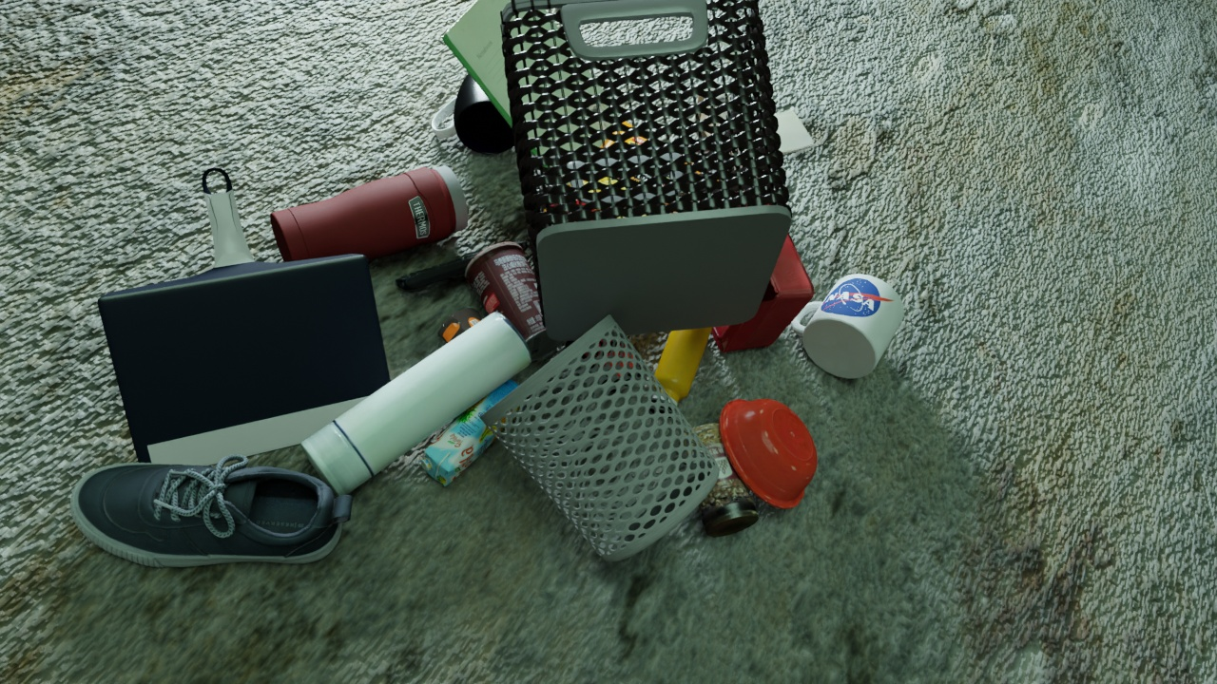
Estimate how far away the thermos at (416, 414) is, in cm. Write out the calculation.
Edges: (319, 472), (518, 333)
Actual size parallel to the image plane ≈ 23.6 cm
Size in pixels = √((518 - 319)² + (472 - 333)²) = 243 px
Focal length ≈ 870 px
Depth = focal length · actual size / size in pixels = 870 · 23.6 / 243 = 84.5 cm
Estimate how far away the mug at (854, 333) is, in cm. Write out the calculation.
Edges: (886, 282), (815, 365)
Actual size parallel to the image plane ≈ 13.1 cm
Size in pixels = √((886 - 815)² + (365 - 282)²) = 109 px
Depth = focal length · actual size / size in pixels = 870 · 13.1 / 109 = 104.6 cm
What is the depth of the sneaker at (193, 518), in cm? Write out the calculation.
Edges: (72, 516), (350, 507)
Actual size parallel to the image plane ≈ 24.1 cm
Size in pixels = √((350 - 72)² + (516 - 507)²) = 278 px
Depth = focal length · actual size / size in pixels = 870 · 24.1 / 278 = 75.4 cm
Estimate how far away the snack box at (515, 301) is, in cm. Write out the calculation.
Edges: (486, 246), (540, 360)
Actual size parallel to the image plane ≈ 13.9 cm
Size in pixels = √((540 - 486)² + (360 - 246)²) = 126 px
Depth = focal length · actual size / size in pixels = 870 · 13.9 / 126 = 96.0 cm
